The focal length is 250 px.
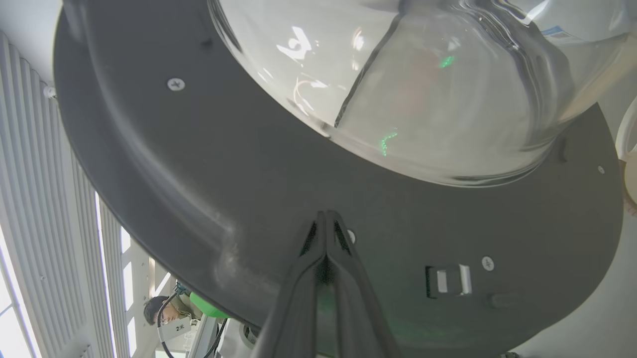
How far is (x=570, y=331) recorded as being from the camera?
36.9 cm

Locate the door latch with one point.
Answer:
(448, 281)

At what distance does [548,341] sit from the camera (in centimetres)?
38.5

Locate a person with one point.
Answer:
[162,311]

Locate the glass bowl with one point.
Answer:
(422,74)

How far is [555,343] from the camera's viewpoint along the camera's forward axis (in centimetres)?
37.5
